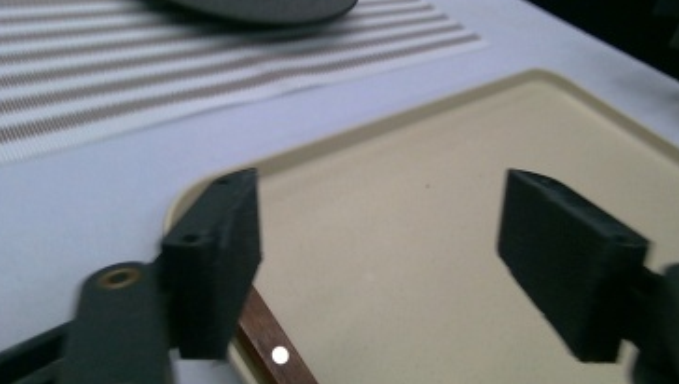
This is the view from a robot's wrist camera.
Pixel (x=215, y=315) or pixel (x=366, y=161), which one's closer?
1: pixel (x=366, y=161)
2: pixel (x=215, y=315)
=> 2
What's the camera-distance offset of pixel (x=413, y=15) beyond pixel (x=161, y=49)?
1: 6.1 inches
2: 3.9 inches
3: 1.6 inches
4: 2.5 inches
=> 1
How much is the distance from pixel (x=581, y=174) to pixel (x=204, y=368)?
1: 4.0 inches
2: 2.4 inches
3: 11.0 inches
4: 6.7 inches
=> 3
Pixel (x=405, y=198) — depth?
1: 18.0 inches
2: 6.4 inches
3: 9.0 inches
4: 12.8 inches
=> 3
From where this photo was taken, how far away is pixel (x=204, y=368)?
1: 3.0 inches
2: 5.7 inches
=> 2
camera to pixel (x=581, y=174) distance pls
1: 5.0 inches
2: 7.6 inches
3: 3.3 inches
4: 11.5 inches
=> 4
